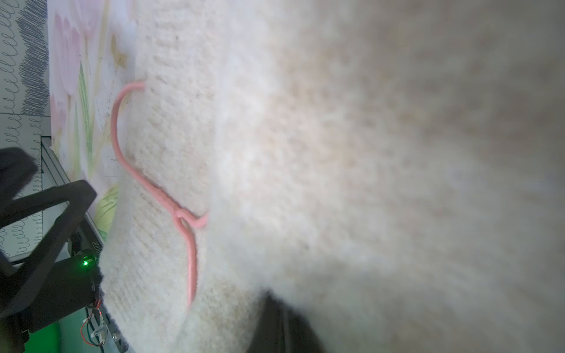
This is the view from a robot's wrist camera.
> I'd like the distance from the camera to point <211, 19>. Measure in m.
About 0.08 m from the camera.
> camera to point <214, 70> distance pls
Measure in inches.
Roughly 3 in from the viewpoint.
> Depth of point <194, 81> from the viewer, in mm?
It's 89 mm away.
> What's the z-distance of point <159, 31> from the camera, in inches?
Roughly 4 in.
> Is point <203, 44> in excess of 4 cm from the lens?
yes
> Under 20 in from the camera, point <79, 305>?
yes
